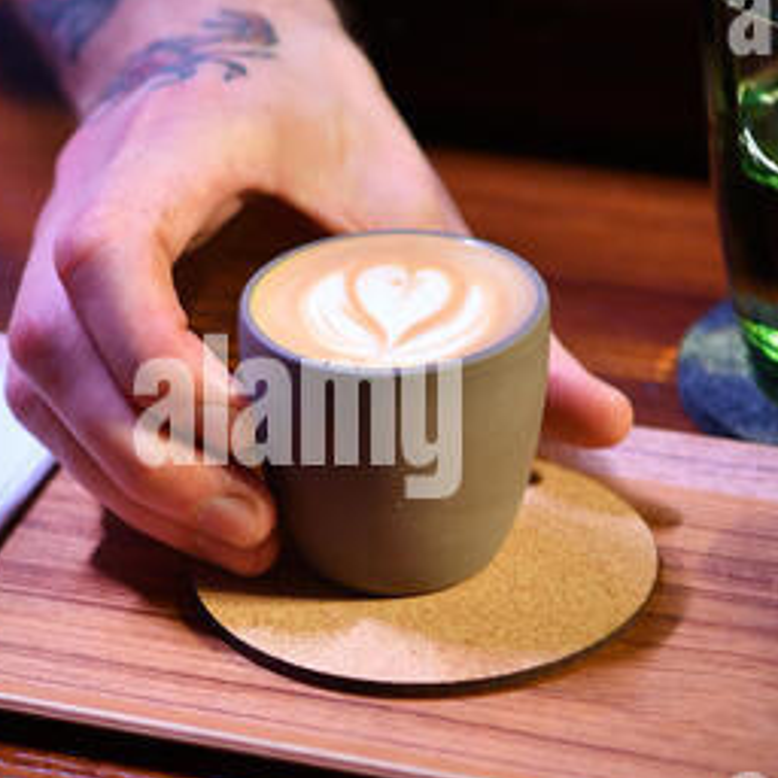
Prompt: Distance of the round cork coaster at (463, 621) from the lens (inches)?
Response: about 19.9 inches

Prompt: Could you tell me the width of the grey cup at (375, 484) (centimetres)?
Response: about 7.7 centimetres

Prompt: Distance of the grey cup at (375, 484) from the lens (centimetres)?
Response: about 48.7 centimetres

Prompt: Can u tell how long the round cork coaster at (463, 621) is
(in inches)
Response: about 3.9 inches

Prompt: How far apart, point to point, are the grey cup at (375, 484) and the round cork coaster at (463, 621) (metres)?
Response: about 0.041 metres

